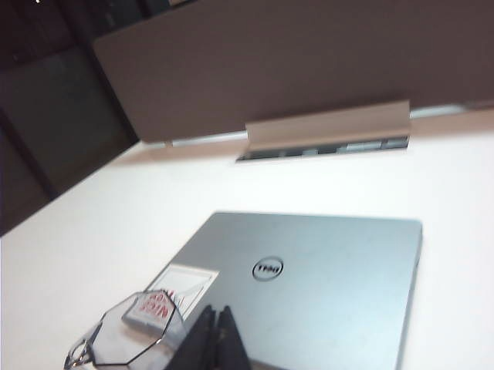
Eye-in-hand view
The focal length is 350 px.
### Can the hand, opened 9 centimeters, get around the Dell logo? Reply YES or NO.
YES.

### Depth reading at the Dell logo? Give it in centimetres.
43.8

